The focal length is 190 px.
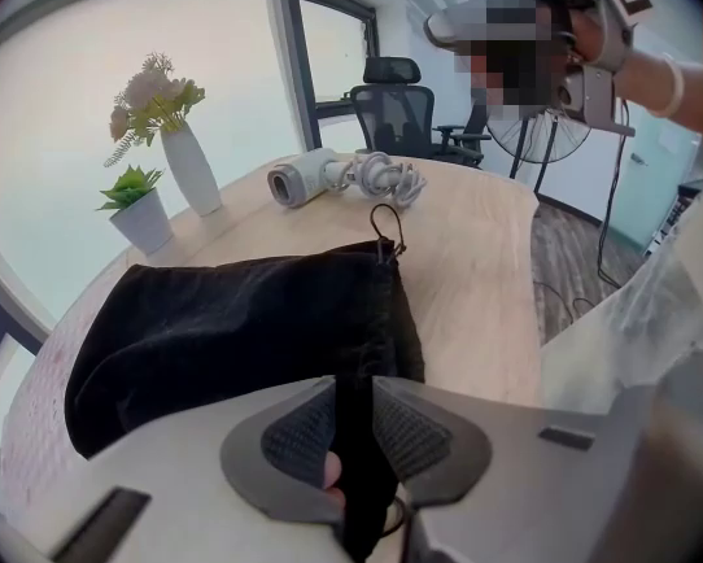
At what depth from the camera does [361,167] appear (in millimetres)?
246

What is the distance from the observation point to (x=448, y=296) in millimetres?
161

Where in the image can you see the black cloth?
[236, 326]

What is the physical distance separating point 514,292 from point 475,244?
0.074 meters

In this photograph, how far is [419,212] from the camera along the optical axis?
10.15 inches

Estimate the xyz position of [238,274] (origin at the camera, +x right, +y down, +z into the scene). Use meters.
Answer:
(-0.111, -0.007, 0.176)

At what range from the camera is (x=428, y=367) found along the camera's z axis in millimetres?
124

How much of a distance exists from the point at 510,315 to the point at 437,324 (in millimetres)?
70

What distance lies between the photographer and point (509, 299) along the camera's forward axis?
5.98 inches

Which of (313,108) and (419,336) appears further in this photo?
(313,108)

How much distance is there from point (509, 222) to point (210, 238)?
46.0 cm

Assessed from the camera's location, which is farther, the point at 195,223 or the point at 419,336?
the point at 195,223

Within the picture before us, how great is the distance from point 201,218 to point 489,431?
496 millimetres

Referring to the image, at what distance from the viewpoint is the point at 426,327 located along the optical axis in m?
0.144

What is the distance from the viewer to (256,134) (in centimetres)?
82.5

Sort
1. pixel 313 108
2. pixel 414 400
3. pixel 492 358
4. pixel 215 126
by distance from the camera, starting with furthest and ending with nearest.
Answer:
pixel 313 108 → pixel 215 126 → pixel 492 358 → pixel 414 400

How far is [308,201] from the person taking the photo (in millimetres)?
309

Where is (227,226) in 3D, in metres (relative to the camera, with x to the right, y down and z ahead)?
(-0.209, -0.093, 0.293)
